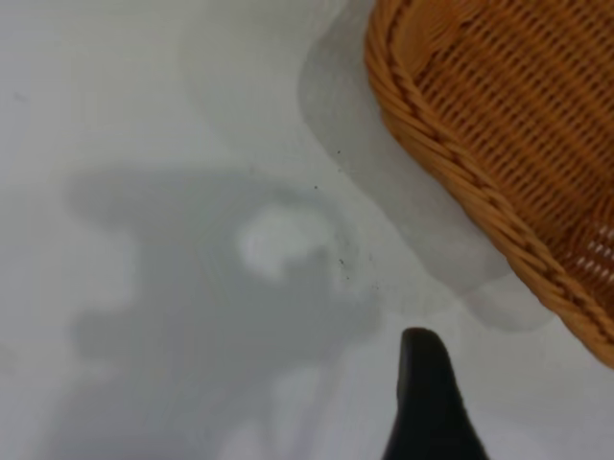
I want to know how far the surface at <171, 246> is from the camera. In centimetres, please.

About 30.4cm.

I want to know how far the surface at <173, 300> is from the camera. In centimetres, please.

About 30.5cm.

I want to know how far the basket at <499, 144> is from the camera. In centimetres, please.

About 33.4cm.

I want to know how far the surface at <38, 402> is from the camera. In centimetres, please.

About 29.2cm.

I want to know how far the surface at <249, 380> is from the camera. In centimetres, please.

About 31.3cm.

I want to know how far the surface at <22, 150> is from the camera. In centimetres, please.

About 29.0cm.

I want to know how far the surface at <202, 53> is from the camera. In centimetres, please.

About 30.8cm.

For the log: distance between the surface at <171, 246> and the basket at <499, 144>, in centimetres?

About 19.0cm.

